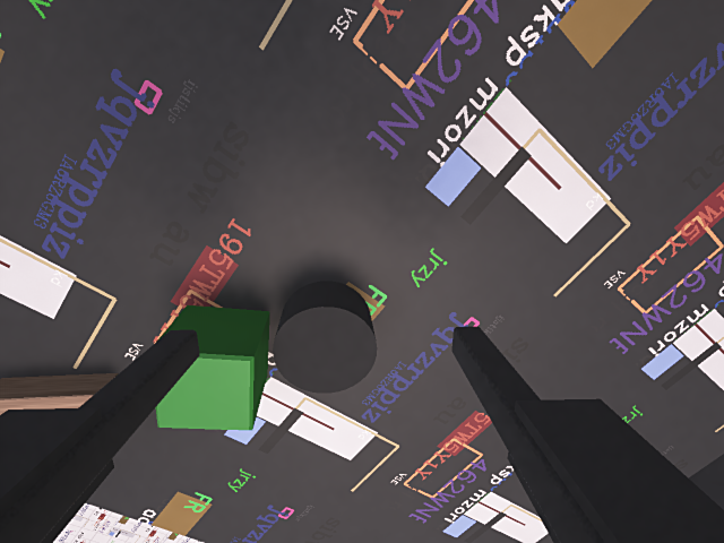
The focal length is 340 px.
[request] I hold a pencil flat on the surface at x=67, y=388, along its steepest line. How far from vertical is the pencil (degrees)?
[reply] 0 degrees
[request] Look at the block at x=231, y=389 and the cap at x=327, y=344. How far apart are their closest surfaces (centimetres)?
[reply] 0.6 centimeters
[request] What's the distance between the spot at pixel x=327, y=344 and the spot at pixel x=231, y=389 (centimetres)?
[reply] 4.9 centimeters
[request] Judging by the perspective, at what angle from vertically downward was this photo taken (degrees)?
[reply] 23 degrees
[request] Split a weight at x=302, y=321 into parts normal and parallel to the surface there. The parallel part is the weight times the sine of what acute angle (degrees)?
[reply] 0 degrees
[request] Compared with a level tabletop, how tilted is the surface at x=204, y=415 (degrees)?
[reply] 0 degrees
